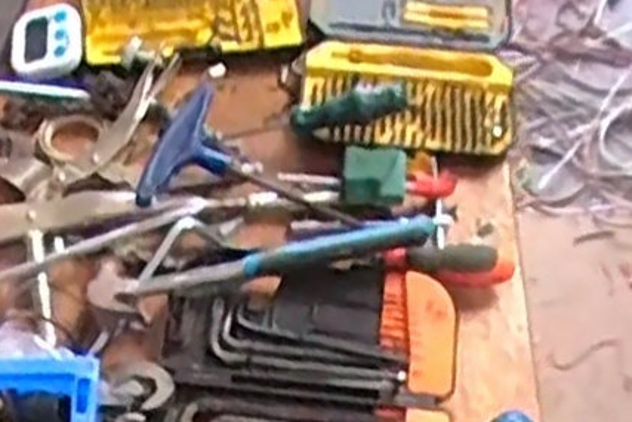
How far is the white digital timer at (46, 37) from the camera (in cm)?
88.8
